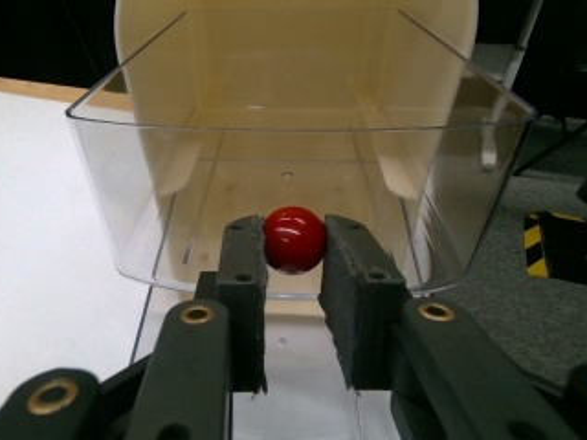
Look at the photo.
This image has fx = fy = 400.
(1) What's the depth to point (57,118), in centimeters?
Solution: Point (57,118) sits about 48.0 centimeters away.
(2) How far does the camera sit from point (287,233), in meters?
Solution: Close to 0.094 meters.
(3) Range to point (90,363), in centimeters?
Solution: Looks like 22.4 centimeters.
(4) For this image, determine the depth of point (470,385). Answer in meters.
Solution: Around 0.054 meters.
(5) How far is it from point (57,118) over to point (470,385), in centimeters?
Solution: About 55.5 centimeters apart.
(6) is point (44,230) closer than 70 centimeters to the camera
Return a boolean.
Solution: True
